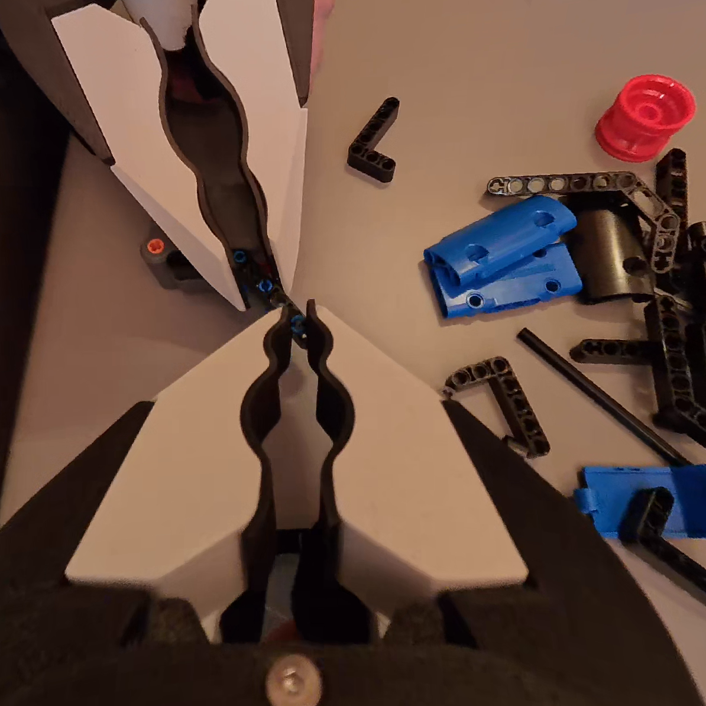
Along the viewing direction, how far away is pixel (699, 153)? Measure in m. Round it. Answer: 0.24 meters.
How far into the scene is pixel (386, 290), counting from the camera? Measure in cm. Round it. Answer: 20 centimeters.
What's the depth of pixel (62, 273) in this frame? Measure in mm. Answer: 193 millimeters.
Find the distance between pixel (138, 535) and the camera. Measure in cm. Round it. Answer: 7 centimeters.
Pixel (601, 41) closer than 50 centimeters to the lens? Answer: Yes.
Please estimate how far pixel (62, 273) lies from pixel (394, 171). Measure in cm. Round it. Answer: 15 centimeters.
